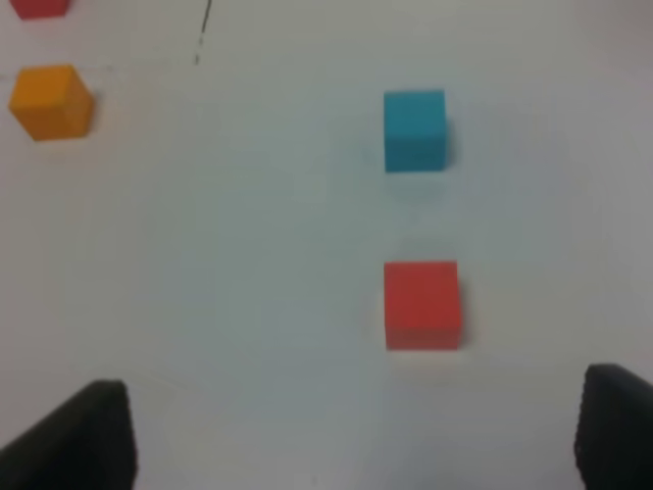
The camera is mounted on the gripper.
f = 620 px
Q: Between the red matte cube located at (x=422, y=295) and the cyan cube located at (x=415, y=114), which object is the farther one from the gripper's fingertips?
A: The cyan cube
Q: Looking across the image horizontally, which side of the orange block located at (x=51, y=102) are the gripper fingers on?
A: Right
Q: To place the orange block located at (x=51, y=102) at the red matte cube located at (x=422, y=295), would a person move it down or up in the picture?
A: Down
